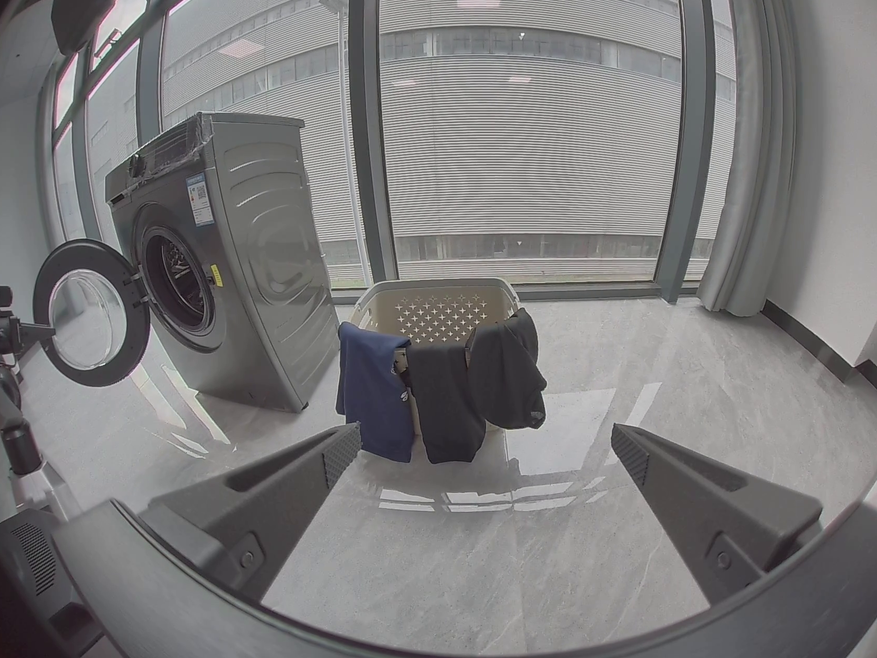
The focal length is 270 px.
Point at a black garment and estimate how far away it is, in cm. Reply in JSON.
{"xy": [480, 382], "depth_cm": 51.7}
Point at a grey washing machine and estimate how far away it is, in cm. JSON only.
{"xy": [229, 245], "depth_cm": 46.0}
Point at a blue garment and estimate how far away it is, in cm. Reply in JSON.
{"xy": [372, 392], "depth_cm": 50.5}
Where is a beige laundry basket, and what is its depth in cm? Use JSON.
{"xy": [436, 312], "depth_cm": 76.9}
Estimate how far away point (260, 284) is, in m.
0.57
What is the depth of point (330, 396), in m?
0.78
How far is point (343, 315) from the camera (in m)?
1.23
